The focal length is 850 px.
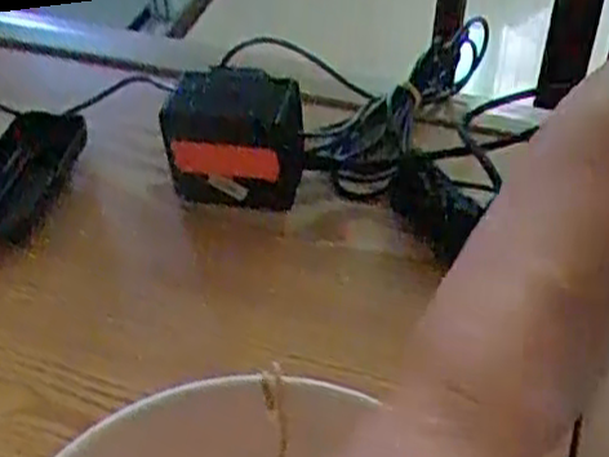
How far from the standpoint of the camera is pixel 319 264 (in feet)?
1.68

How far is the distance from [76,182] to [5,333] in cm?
13.2

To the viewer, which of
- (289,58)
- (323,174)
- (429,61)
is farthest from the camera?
(429,61)

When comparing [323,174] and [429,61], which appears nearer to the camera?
[323,174]

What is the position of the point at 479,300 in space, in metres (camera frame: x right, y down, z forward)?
(0.091, 0.037, 0.446)

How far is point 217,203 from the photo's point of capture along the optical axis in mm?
540

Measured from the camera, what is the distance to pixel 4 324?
48.1 centimetres

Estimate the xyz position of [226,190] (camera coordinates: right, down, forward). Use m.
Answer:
(-0.049, -0.024, 0.535)

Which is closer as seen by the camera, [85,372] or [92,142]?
[85,372]

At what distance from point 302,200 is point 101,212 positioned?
0.14 metres

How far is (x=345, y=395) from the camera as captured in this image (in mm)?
276

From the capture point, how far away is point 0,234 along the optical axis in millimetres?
526

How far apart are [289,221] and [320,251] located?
0.03m

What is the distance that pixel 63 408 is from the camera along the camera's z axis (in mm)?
437

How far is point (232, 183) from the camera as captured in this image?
52.9 cm

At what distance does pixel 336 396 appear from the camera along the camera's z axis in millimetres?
276

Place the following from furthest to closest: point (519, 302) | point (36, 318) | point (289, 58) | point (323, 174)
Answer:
point (289, 58) → point (323, 174) → point (36, 318) → point (519, 302)

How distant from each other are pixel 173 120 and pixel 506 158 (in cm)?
20.2

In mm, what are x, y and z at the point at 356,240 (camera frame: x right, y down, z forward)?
(31, 7, 509)

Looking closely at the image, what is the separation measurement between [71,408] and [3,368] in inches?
2.01

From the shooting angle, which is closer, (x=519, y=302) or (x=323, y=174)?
(x=519, y=302)

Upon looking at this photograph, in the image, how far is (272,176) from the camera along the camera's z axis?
1.685 feet

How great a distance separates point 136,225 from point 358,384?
193mm
